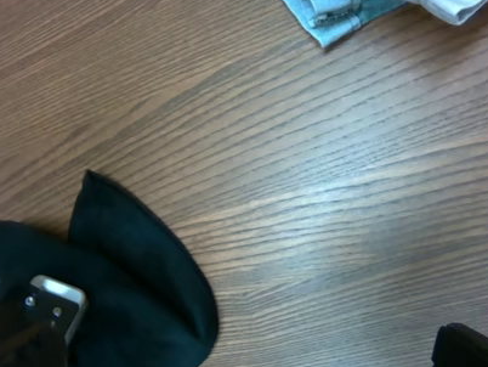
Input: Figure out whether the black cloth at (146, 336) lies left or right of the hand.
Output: Left
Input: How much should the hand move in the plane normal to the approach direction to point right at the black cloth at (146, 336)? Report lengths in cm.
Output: Left: 9.1 cm, down: 18.1 cm
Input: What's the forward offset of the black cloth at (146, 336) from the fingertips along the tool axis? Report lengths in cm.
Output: 19.1 cm
